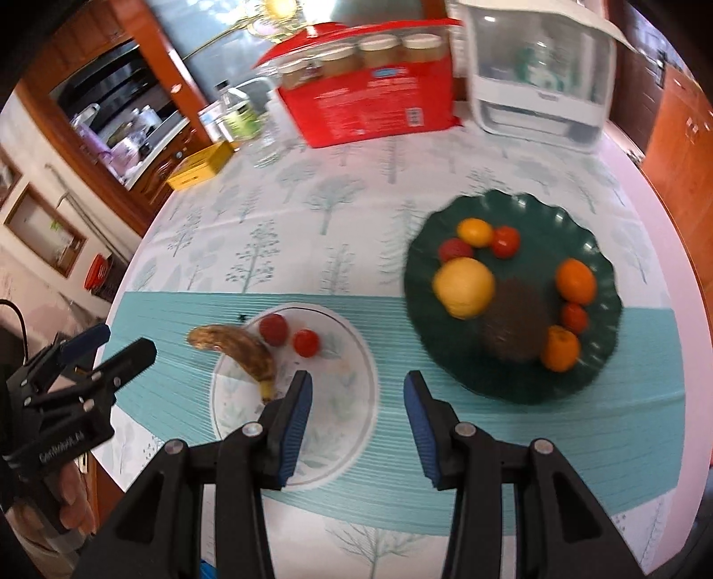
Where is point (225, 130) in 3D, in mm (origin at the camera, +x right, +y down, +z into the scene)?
(-335, -446, 523)

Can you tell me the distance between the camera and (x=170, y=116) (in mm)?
1093

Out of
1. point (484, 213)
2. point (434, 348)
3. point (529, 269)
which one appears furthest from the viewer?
point (484, 213)

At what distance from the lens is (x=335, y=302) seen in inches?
11.66

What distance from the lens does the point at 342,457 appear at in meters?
0.222

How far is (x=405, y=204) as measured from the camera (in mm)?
334

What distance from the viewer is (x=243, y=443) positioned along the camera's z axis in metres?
0.069

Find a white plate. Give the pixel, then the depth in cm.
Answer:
[338,401], 24.7 cm

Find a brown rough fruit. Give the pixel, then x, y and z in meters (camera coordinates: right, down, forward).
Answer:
[517, 323], at (0.122, 0.013, 0.183)

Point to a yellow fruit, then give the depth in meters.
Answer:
[463, 287], 0.211 meters

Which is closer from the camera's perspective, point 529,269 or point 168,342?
point 529,269

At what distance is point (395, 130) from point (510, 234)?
0.306m

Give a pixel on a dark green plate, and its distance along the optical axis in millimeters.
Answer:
(512, 378), 198 millimeters

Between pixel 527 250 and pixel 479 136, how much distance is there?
26.2 centimetres

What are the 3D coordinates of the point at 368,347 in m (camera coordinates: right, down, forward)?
(0.011, 0.040, 0.264)

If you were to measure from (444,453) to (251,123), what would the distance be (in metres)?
0.698

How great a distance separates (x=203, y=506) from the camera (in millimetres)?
220

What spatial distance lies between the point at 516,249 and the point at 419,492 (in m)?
0.249

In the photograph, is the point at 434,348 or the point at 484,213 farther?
the point at 484,213

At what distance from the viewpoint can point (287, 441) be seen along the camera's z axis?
0.077 m

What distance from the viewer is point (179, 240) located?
1.490 feet

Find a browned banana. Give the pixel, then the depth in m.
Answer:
[240, 349], 0.263 m
